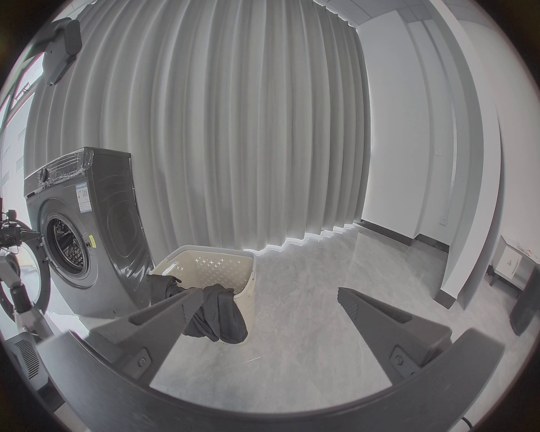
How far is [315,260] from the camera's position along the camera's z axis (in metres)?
1.107

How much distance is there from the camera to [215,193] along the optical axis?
95.4 cm

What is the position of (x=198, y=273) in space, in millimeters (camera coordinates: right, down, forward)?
(-364, 291, 667)

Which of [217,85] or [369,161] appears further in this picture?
[369,161]

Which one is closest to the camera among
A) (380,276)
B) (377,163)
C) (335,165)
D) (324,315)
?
(324,315)

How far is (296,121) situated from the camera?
102.5cm

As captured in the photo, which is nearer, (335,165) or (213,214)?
(213,214)

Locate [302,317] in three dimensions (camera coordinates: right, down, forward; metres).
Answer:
(0.161, 0.509, 0.632)

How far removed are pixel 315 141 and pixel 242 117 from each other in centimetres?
65.0

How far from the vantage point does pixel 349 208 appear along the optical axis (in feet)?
5.362

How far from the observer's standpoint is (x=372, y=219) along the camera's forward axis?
5.427 feet

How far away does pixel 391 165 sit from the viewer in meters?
1.309

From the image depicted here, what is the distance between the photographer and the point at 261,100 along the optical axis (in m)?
0.832

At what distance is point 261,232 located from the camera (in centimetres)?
116.2

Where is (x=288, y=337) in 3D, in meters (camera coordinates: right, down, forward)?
(0.080, 0.543, 0.531)

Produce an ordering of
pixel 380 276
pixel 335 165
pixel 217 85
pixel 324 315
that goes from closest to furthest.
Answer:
1. pixel 324 315
2. pixel 217 85
3. pixel 380 276
4. pixel 335 165

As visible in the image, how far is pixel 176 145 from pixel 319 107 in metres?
1.164

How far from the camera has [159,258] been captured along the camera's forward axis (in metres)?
0.847

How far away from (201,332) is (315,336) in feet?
1.609

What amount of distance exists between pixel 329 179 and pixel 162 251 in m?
1.538

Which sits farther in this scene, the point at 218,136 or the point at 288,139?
the point at 288,139

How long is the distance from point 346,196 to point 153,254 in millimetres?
1834

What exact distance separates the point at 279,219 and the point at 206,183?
631mm
